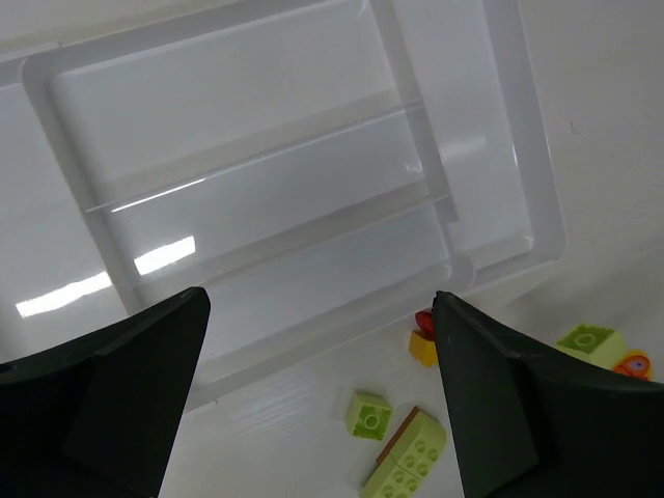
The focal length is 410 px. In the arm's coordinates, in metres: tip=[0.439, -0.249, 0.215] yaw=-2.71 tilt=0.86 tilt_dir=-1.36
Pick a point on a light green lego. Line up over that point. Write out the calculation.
Light green lego: at (369, 412)
Spot straight below the gripper: (268, 262)
Error right in the image ≈ 0.086 m
Error up in the image ≈ -0.131 m
Image right, in the arm's axes = (cos(yaw), sin(yaw)) = (cos(-2.71), sin(-2.71)) = (-0.908, -0.418)
Image up, in the arm's axes = (-sin(yaw), cos(yaw)) = (0.418, -0.908)
Move = error right × image right + error up × image up = 0.086 × (-0.908, -0.418) + (-0.131) × (0.418, -0.908) = (-0.133, 0.083) m
New position = tip + move = (0.439, -0.249) + (-0.133, 0.083) = (0.306, -0.166) m
Length of the move = √((-0.133)² + 0.083²) = 0.157 m
Lined up before moving (within 0.02 m)? 0.157 ≥ 0.02, so no
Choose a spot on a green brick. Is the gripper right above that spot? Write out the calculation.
Green brick: at (418, 448)
Spot straight below the gripper: (268, 262)
Error right in the image ≈ 0.128 m
Error up in the image ≈ -0.165 m
Image right, in the arm's axes = (cos(yaw), sin(yaw)) = (cos(-2.71), sin(-2.71)) = (-0.908, -0.418)
Image up, in the arm's axes = (-sin(yaw), cos(yaw)) = (0.418, -0.908)
Move = error right × image right + error up × image up = 0.128 × (-0.908, -0.418) + (-0.165) × (0.418, -0.908) = (-0.185, 0.096) m
New position = tip + move = (0.439, -0.249) + (-0.185, 0.096) = (0.254, -0.153) m
Length of the move = √((-0.185)² + 0.096²) = 0.208 m
Lined up (within 0.02 m)? 0.208 ≥ 0.02, so no
